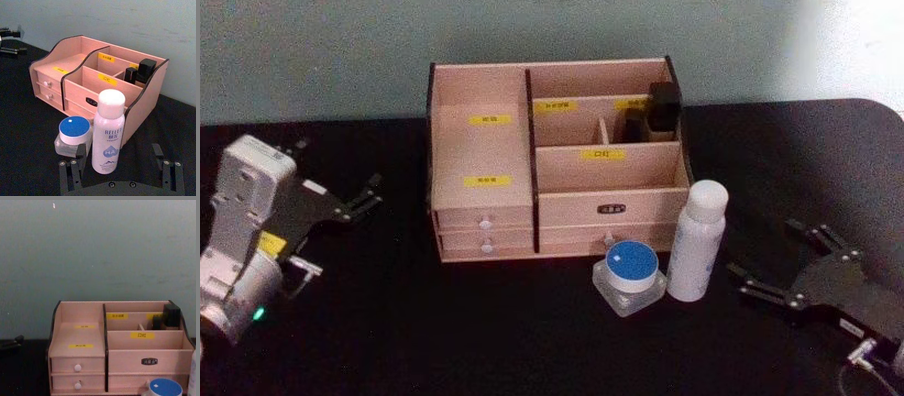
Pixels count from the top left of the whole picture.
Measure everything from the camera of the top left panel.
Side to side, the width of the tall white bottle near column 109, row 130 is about 4.3 centimeters.
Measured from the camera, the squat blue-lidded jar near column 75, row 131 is 27.0 centimeters away.
